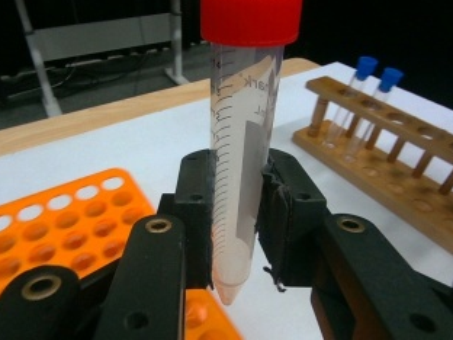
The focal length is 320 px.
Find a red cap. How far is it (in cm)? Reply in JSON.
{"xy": [247, 18], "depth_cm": 6.1}
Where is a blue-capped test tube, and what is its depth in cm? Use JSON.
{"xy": [368, 61], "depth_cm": 31.3}
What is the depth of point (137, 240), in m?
0.067
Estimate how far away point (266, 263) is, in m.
0.271
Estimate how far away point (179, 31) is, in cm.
177.4
